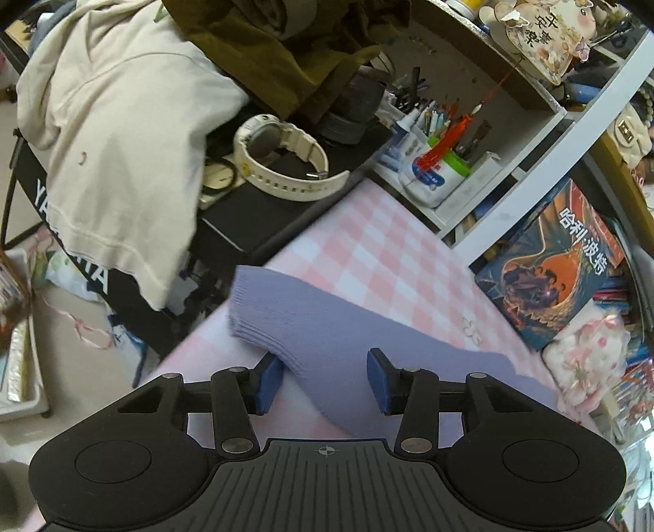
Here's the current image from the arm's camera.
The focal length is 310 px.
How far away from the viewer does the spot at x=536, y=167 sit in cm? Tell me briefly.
From where the picture was taken, the spot at x=536, y=167 is about 33.4 cm away.
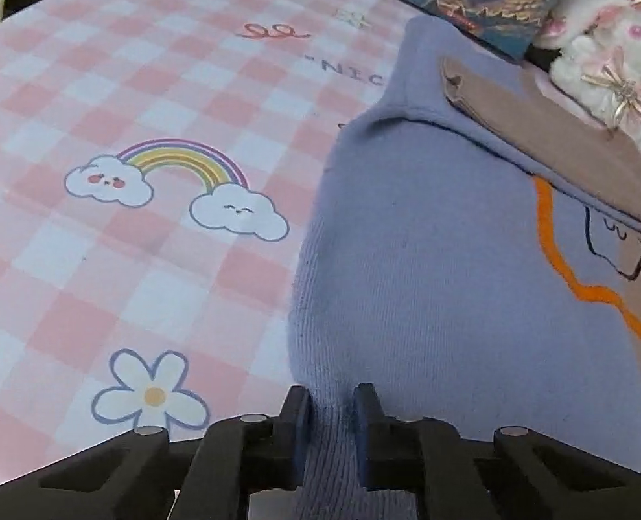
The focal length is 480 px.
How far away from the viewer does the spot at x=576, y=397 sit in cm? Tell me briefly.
From where the picture was taken, the spot at x=576, y=397 is about 19.2 cm away.
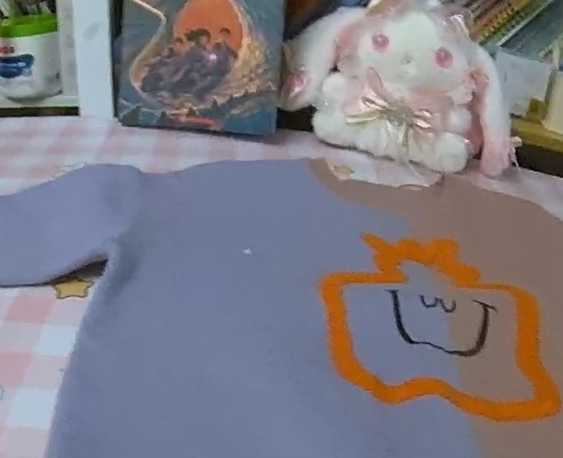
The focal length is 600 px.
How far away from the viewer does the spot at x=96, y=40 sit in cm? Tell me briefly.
From where the picture was taken, the spot at x=96, y=40 is about 60.4 cm away.
